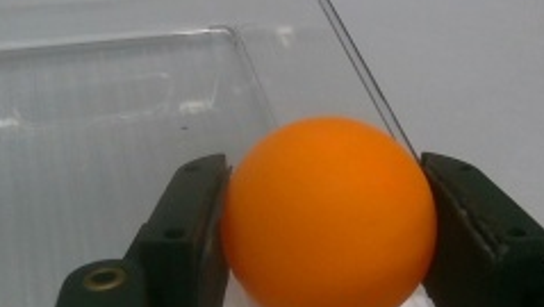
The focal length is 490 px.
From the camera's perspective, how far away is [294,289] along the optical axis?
78 millimetres

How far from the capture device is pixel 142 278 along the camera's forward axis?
0.069 m

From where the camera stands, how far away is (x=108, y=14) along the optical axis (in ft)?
0.829

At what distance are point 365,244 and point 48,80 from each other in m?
0.194

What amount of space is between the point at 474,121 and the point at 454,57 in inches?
1.85

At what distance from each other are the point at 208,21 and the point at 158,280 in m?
0.212

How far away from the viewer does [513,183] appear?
0.807 feet

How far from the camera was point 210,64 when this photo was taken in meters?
0.248

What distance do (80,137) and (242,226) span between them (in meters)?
0.148

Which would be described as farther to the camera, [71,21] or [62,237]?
[71,21]

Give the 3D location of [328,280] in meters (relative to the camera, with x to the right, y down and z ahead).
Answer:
(0.009, 0.020, 0.076)

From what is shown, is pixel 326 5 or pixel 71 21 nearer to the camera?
pixel 71 21

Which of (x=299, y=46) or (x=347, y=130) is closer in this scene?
(x=347, y=130)

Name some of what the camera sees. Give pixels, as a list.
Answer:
- orange ball (328,221)
- clear box (76,96)

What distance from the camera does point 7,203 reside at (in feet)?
0.616

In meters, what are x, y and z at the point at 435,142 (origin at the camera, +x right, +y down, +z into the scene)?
(0.083, -0.006, 0.250)

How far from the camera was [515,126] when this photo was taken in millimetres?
269

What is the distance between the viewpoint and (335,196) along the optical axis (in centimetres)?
6.9
